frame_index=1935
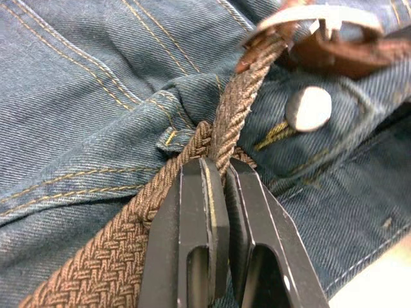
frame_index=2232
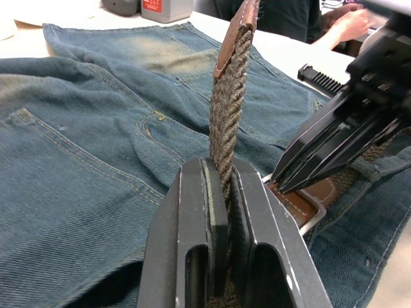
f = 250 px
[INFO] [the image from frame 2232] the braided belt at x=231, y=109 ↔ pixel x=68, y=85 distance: 259 mm
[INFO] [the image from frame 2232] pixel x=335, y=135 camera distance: 149 mm
